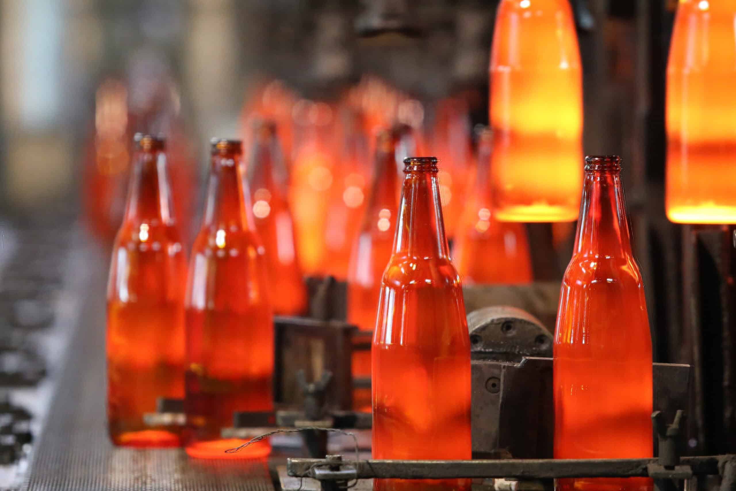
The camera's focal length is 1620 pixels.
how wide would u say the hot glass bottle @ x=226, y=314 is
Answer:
about 7.0 cm
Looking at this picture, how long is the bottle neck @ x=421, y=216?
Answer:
about 6.2 cm
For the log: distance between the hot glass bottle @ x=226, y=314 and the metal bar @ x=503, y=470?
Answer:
about 38.4 cm
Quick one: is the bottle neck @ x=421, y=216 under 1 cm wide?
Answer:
no
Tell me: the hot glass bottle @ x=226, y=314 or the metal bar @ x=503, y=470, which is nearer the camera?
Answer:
the metal bar
